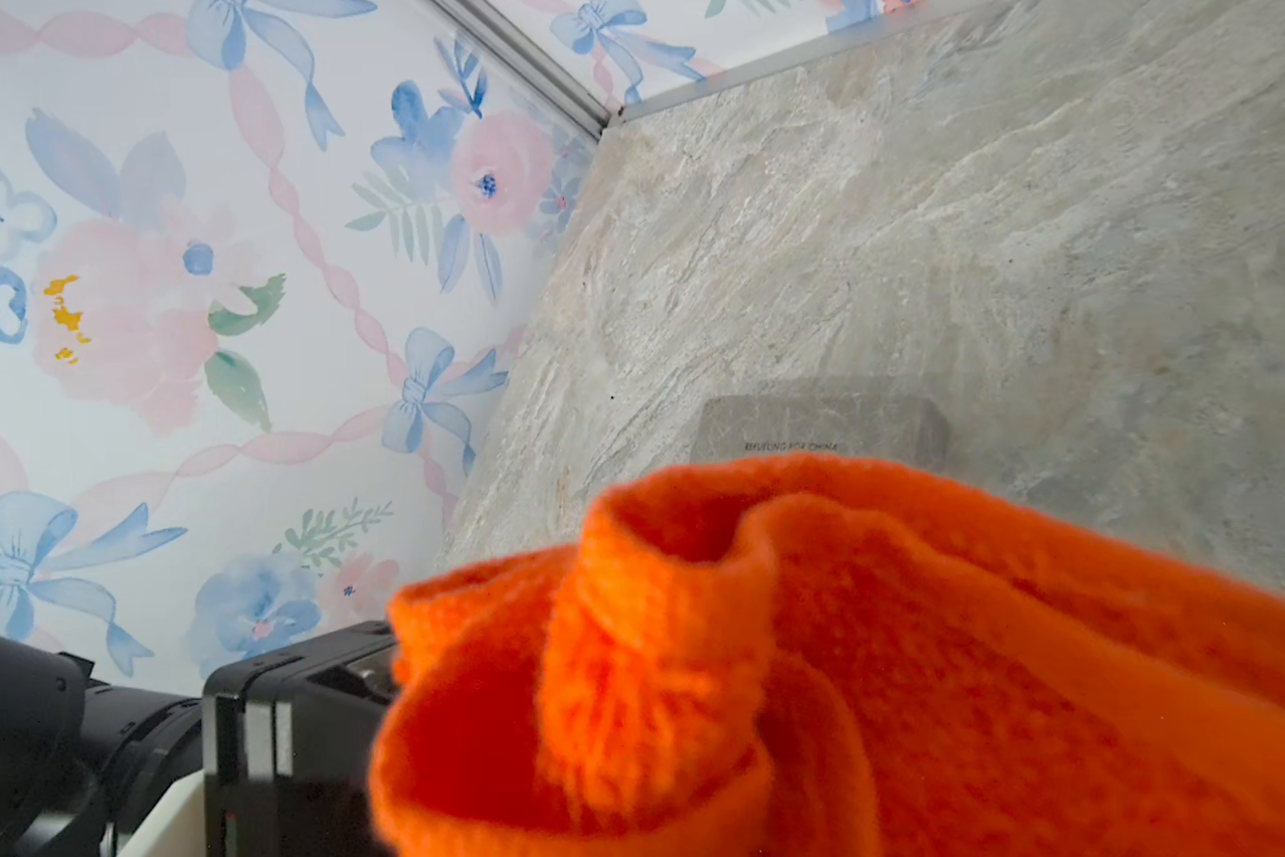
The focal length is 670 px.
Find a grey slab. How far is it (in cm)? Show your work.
Position in the image: (819, 427)
Edges: (697, 422), (952, 432)
Size in pixels = √((952 - 697)² + (432 - 422)²) = 255 px
Actual size ≈ 16.3 cm
Distance = focal length × actual size / size in pixels = 670 × 16.3 / 255 = 42.8 cm
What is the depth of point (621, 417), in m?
0.613
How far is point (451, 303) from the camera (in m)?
0.824
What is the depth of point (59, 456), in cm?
62.9
